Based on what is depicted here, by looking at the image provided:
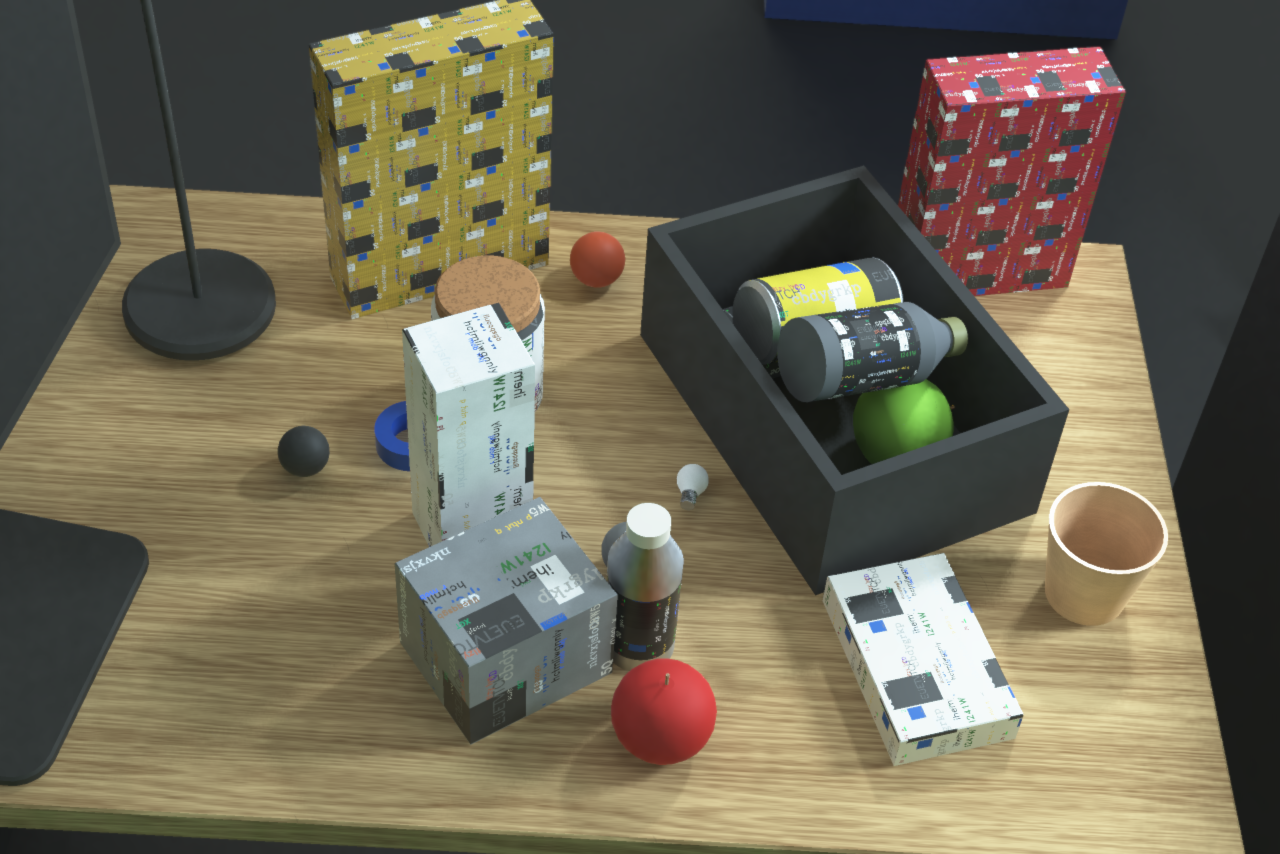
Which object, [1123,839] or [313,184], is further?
[313,184]

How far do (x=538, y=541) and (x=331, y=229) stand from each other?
1.273 ft

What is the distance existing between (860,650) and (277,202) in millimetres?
686

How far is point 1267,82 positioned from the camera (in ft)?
10.485

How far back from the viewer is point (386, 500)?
1493mm

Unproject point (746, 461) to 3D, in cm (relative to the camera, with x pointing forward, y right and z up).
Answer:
(149.7, 8.2, -2.7)

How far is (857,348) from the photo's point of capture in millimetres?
1418

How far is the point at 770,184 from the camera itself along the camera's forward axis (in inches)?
116.47

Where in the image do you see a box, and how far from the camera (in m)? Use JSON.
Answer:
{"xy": [1010, 163], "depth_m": 1.570}

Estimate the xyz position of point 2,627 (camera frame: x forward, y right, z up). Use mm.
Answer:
(1383, -455, -143)

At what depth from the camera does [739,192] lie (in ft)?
9.652

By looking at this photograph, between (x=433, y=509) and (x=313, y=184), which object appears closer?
(x=433, y=509)

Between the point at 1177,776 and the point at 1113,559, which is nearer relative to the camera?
the point at 1177,776

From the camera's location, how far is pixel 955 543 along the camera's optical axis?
149.2cm

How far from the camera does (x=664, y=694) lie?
51.36 inches

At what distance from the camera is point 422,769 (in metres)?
1.333

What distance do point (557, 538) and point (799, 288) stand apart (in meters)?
0.286

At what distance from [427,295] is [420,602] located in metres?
0.399
